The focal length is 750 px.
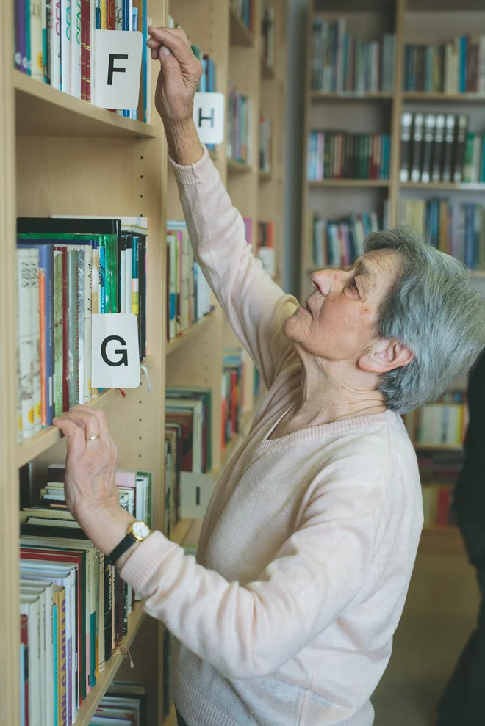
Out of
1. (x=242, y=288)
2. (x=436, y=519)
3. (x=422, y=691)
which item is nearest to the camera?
(x=242, y=288)

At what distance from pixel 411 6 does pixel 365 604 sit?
139 inches

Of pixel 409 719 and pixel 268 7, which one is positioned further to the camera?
pixel 268 7

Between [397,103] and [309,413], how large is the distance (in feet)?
9.36

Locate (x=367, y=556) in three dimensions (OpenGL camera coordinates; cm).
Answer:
(16, -25, -98)

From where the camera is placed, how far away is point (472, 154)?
3828 millimetres

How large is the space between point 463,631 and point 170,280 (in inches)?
85.7

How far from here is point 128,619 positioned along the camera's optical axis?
139 cm

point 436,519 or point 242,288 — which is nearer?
point 242,288

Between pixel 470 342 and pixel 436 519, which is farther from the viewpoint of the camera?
pixel 436 519

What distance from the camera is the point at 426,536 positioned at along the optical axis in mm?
3998

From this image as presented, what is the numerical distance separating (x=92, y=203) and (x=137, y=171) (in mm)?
103

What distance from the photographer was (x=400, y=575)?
1.18m

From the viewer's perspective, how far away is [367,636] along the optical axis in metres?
1.17

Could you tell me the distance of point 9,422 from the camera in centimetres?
82

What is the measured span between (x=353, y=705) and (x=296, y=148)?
3.41 meters

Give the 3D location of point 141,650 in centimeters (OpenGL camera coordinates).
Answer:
(-22, -62, -161)

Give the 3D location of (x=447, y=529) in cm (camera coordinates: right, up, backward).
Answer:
(108, -88, -397)

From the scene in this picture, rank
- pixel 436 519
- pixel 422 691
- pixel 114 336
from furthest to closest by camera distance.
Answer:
pixel 436 519
pixel 422 691
pixel 114 336

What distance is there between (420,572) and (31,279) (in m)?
3.22

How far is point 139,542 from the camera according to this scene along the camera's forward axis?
94cm

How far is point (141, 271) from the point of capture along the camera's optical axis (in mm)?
1354

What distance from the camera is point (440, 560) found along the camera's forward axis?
12.7 ft
